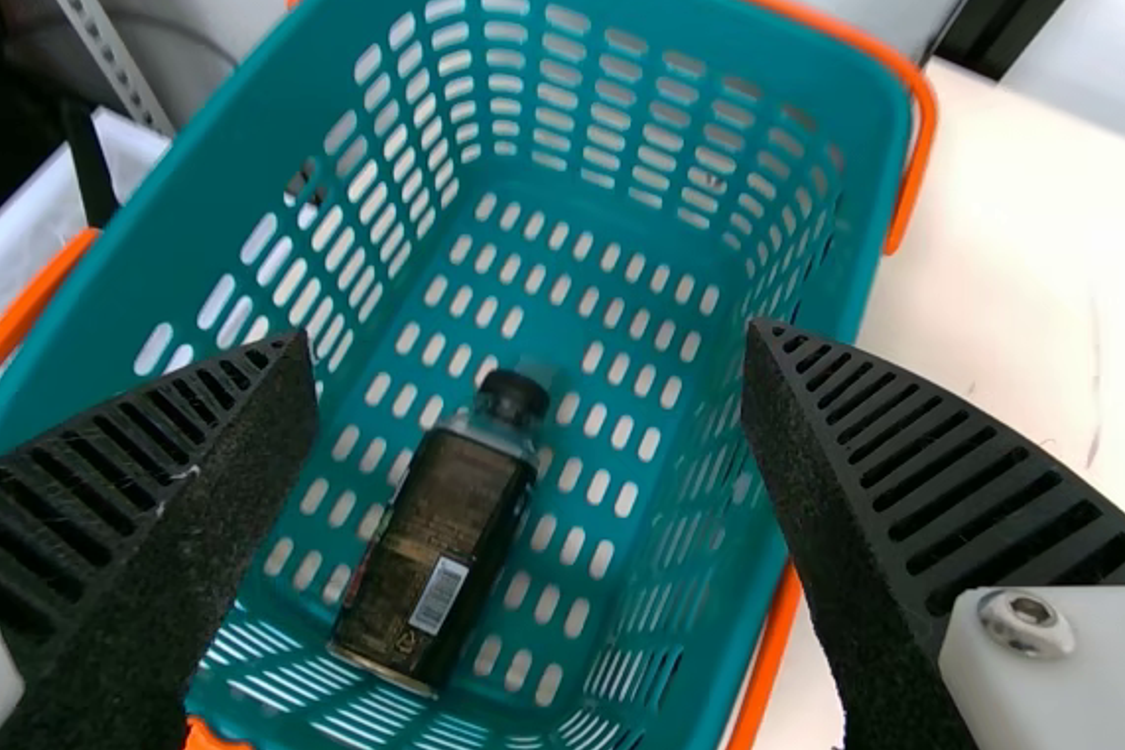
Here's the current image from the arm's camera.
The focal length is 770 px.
[request] is the coffee bottle @ [432, 546] narrow enough for a gripper opening of 48mm? Format: JSON
[reply] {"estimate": false}
[request] Picture-wise, is the cap @ [511, 396] up or down from the coffee bottle @ [432, 546]? Format: JSON
[reply] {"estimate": "up"}
